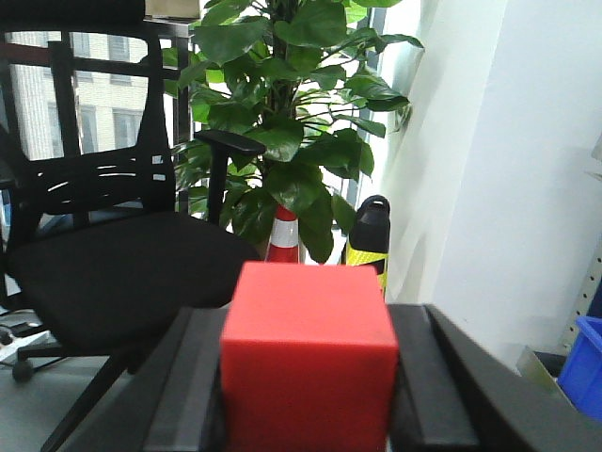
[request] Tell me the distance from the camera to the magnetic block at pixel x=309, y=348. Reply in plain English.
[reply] The camera depth at the magnetic block at pixel x=309, y=348 is 0.083 m.
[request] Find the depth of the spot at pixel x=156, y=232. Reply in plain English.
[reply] The distance from the camera to the spot at pixel x=156, y=232 comes out to 1.250 m.
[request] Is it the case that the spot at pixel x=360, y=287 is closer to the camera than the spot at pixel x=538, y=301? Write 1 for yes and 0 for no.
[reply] 1
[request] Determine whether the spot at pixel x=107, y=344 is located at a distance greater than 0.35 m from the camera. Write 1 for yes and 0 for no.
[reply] 1
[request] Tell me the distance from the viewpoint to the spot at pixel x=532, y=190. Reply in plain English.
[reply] The spot at pixel x=532, y=190 is at a depth of 1.118 m.
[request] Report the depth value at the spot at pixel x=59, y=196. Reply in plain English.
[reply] Along the camera's viewing axis, the spot at pixel x=59, y=196 is 1.191 m out.
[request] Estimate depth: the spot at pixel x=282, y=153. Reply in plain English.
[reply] The depth of the spot at pixel x=282, y=153 is 1.302 m.
